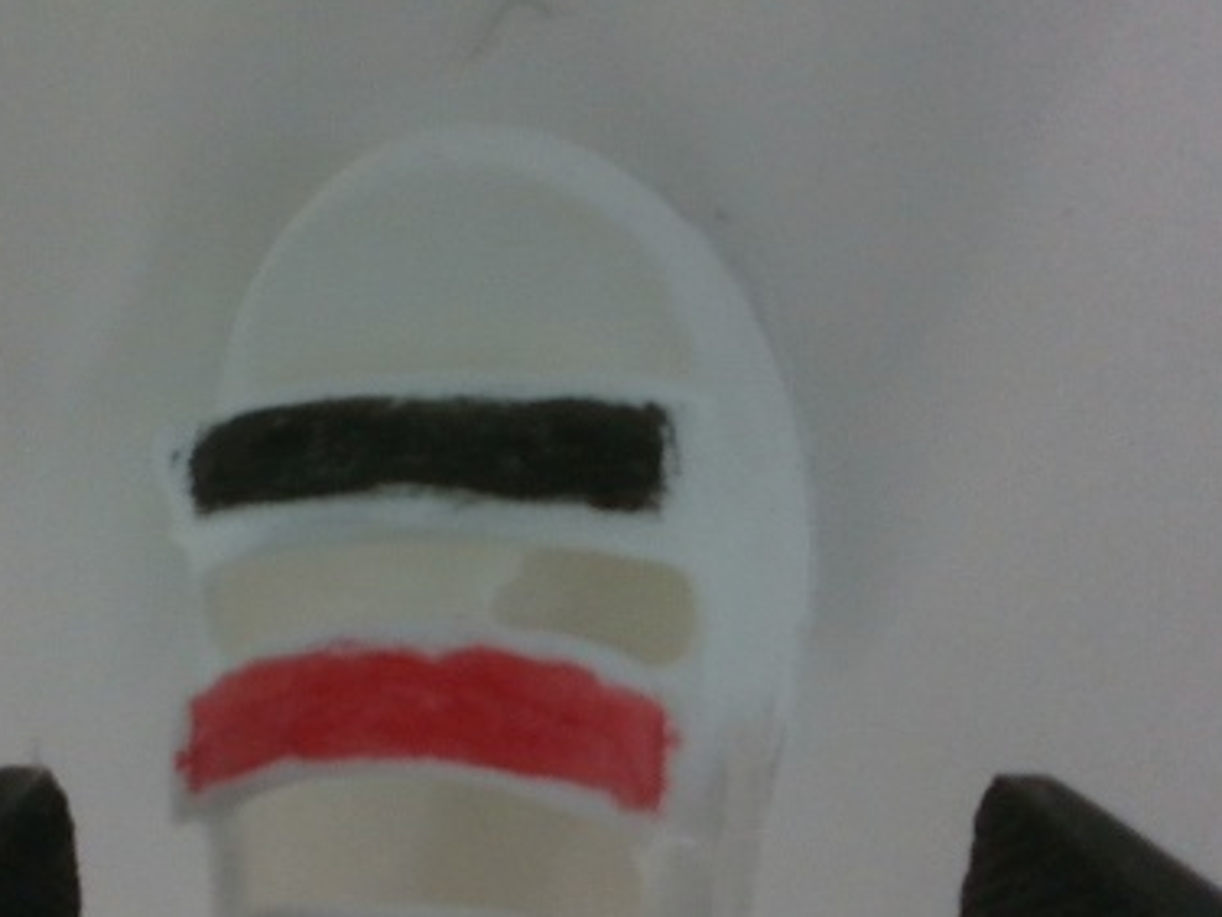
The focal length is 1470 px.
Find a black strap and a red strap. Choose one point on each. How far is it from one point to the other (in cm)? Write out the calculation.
Black strap: at (430, 450), depth ≈ 13.3 cm
Red strap: at (430, 717), depth ≈ 12.4 cm
Gap in the image plane ≈ 2.3 cm
Depth gap = 13.3 - 12.4 = 0.9 cm
Distance = √(gap in the image plane² + depth gap²) = √(2.3² + 0.9²) = 2.5 cm
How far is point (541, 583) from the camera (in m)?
0.130
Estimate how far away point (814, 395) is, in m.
0.151
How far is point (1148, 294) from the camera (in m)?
0.141
